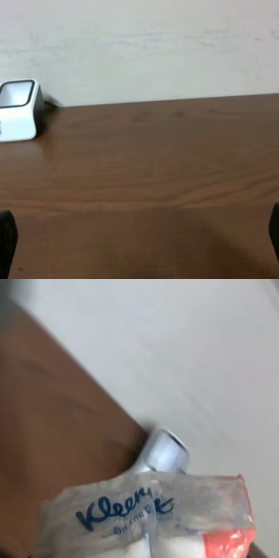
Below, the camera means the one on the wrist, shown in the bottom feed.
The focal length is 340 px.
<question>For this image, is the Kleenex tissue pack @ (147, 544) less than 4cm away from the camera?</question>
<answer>Nope</answer>
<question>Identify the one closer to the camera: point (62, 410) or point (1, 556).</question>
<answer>Point (1, 556)</answer>
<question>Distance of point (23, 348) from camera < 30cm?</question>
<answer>Nope</answer>
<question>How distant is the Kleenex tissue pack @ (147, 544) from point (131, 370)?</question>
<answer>About 59.1cm</answer>
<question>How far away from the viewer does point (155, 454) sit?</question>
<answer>About 61.5cm</answer>
